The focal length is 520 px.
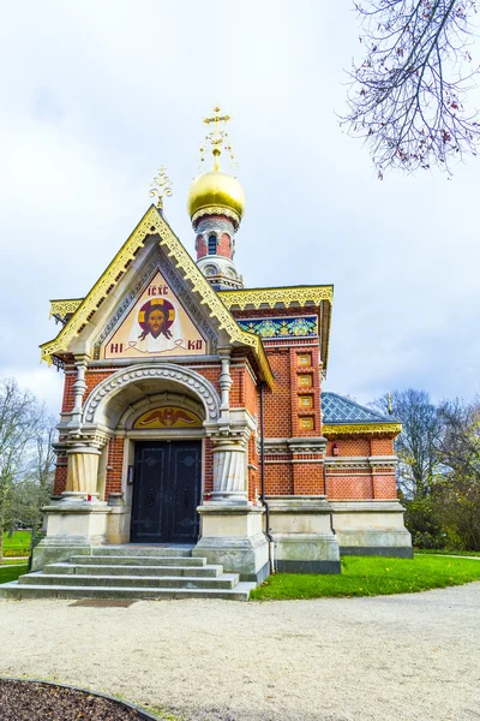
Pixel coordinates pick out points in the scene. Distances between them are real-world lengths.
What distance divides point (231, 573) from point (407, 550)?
8.13 metres

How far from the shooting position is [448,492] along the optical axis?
83.4 ft

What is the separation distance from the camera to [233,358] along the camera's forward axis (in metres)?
10.7

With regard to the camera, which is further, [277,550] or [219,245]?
[219,245]

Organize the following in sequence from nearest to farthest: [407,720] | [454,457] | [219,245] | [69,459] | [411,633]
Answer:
1. [407,720]
2. [411,633]
3. [69,459]
4. [219,245]
5. [454,457]

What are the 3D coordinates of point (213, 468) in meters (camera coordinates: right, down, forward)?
(-0.54, 2.15, 10.42)

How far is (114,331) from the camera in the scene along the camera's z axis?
11375mm

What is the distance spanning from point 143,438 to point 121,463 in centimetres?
72

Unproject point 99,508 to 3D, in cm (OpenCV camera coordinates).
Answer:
(-280, 295, 1038)

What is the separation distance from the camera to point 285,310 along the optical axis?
13898mm

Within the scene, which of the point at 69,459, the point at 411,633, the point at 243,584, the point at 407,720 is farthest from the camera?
the point at 69,459

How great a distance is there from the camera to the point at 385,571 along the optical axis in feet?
37.1

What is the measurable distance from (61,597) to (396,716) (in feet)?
21.1

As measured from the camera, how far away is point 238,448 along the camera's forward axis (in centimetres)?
1006

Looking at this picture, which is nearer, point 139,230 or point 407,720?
point 407,720

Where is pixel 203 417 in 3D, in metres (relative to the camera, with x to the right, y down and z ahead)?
(-0.81, 1.26, 11.50)

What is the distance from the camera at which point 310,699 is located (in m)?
4.02

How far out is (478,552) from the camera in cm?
2152

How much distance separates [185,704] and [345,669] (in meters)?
1.59

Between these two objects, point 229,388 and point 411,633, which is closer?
point 411,633

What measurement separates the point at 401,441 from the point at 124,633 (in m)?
30.7

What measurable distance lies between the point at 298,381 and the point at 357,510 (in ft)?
16.8

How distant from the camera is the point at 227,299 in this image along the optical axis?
45.6ft
